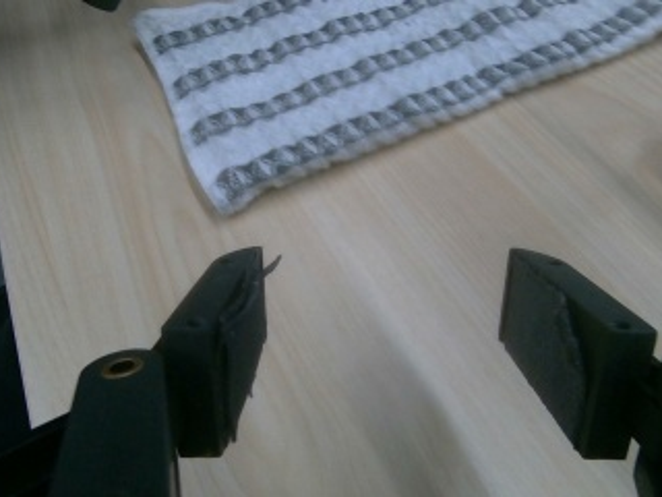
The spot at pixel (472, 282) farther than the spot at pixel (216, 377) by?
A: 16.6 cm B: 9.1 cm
B
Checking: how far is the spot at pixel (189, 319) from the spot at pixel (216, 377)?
1.0 cm
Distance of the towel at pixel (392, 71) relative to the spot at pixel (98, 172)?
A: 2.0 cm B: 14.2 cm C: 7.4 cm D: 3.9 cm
B
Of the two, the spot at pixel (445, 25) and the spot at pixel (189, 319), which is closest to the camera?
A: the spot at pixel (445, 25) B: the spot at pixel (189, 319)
B
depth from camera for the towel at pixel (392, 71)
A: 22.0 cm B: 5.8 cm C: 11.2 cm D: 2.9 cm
A
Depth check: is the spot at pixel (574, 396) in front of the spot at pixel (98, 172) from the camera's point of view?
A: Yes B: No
A
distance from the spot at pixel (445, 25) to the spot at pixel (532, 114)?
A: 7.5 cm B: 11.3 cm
A
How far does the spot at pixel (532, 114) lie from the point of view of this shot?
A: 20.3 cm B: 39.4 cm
A
